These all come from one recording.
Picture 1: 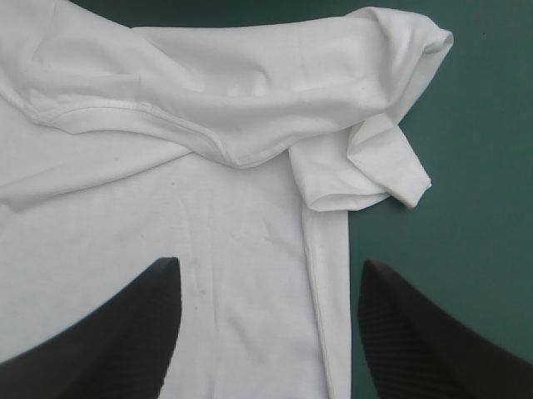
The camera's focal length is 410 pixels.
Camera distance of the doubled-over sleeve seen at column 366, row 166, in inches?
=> ~12.6 inches
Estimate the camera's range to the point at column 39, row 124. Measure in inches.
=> ~15.0 inches
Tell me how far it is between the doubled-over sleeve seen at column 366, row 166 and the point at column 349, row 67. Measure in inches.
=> ~3.1 inches
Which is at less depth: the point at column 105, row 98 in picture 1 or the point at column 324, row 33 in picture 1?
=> the point at column 324, row 33 in picture 1
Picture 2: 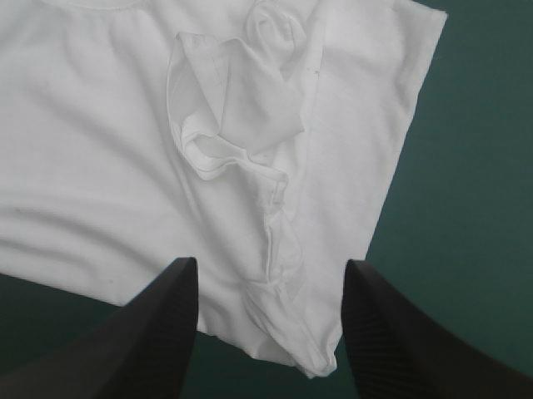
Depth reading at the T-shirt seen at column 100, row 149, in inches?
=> ~11.8 inches
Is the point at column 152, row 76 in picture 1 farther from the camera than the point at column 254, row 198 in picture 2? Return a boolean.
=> true
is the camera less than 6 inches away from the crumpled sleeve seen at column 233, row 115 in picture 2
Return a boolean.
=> false
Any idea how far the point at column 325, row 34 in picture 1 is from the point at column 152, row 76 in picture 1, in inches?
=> ~6.1 inches
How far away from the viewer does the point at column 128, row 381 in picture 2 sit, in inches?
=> ~2.6 inches
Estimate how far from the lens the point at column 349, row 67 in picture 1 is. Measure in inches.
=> ~11.1 inches
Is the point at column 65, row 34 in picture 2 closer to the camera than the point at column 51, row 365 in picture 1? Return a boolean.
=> false
